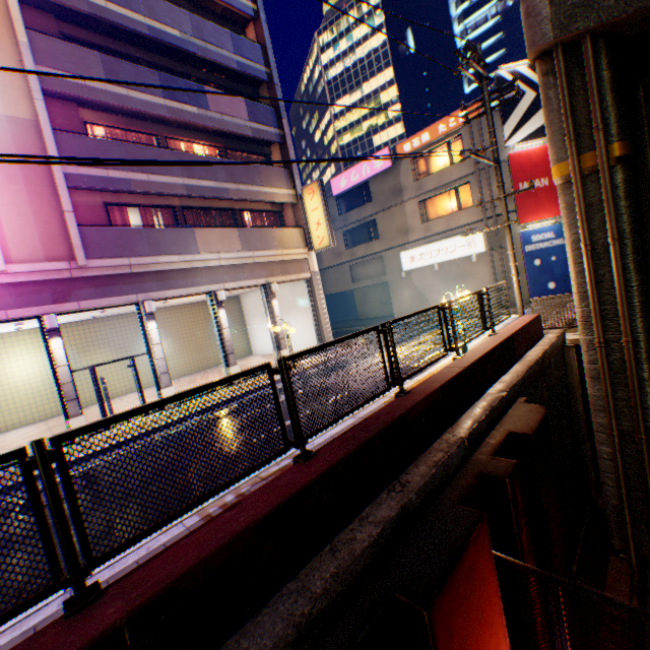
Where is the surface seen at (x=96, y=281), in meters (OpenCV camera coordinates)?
(-7.84, -1.48, 11.17)

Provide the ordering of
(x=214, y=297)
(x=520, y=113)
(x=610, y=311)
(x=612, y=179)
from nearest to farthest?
(x=612, y=179), (x=610, y=311), (x=214, y=297), (x=520, y=113)

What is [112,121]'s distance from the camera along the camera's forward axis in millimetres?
12961

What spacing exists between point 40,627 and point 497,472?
5.94 metres

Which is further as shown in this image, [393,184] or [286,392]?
[393,184]

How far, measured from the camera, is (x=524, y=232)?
64.9ft

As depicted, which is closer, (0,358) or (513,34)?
(0,358)

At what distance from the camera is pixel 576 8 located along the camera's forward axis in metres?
7.35

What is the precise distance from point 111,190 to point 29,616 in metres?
12.1

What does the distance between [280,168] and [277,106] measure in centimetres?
296

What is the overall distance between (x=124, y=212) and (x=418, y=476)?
47.7 ft

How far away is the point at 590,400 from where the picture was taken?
30.2ft

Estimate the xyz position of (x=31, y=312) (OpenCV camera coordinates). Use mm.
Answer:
(-8973, -389, 9953)

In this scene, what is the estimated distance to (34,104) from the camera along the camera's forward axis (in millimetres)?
10375

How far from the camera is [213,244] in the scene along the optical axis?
14.0 metres

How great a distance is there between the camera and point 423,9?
46219 millimetres

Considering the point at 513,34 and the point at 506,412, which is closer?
the point at 506,412

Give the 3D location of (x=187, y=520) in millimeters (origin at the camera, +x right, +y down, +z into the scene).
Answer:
(-2124, 3017, 5016)

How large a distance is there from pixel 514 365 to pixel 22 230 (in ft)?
48.4

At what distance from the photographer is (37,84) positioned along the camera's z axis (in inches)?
403

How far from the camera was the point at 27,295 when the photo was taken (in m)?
9.93

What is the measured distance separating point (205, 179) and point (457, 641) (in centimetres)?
1574

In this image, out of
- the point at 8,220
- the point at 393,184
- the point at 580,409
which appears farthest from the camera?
the point at 393,184
